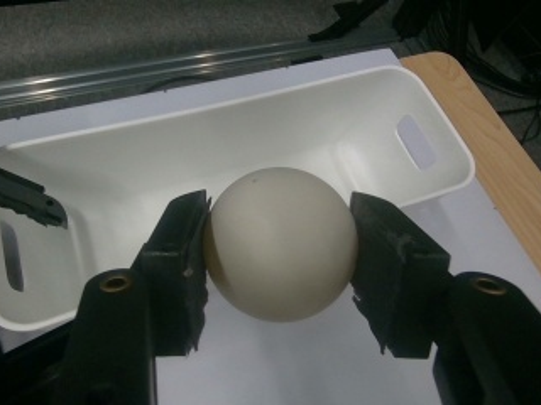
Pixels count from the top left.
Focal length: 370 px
**Please give distance of the spot at (357, 345) from the cream ball at (281, 245).**
21.8 cm.

**70 cm: is the spot at (511, 124) farther than that from the camera? Return a boolean.**
True

